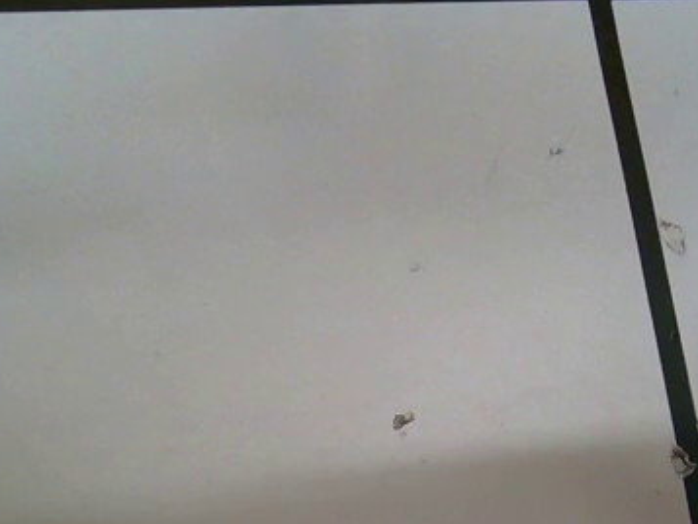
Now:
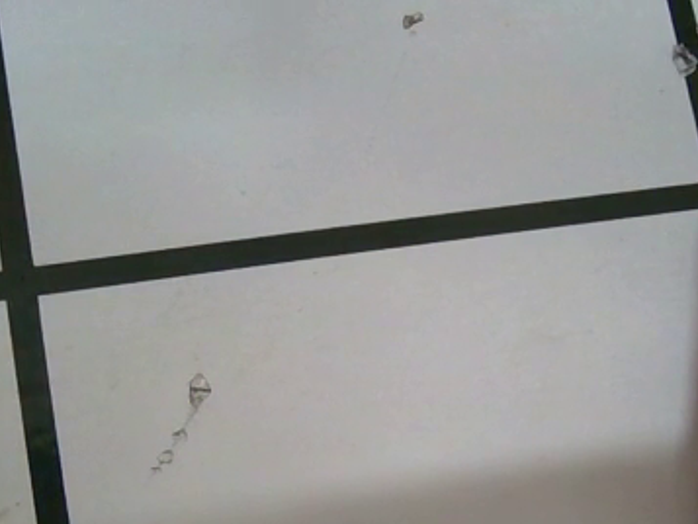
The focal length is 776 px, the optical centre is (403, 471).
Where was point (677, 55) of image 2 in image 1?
[675, 455]
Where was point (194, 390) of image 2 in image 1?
out of view
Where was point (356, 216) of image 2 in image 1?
out of view
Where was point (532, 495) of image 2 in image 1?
out of view
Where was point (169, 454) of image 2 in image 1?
out of view
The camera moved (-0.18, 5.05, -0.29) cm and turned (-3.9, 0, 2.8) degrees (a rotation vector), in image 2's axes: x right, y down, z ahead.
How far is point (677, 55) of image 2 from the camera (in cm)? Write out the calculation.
In image 1: (675, 455)
Lens distortion: small
Without the rotation = (675, 455) rotated by (3.9, 0, -2.8) degrees = (674, 389)
Disparity in y = 389 - 55 = 334 px
Pixels from centre = 389 - 471 = -82 px
Depth = (focal length * move down - pixels from centre * move ahead) / disparity = (776 * 5.05 - (-82) * (-0.29)) / 334 = (3918.8 - 23.78) / 334 = 3895.02 / 334 = 11.7 cm
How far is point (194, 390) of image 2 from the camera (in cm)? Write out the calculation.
In image 1: out of view, so can't triangulate
Depth by eye: about 10.1 cm
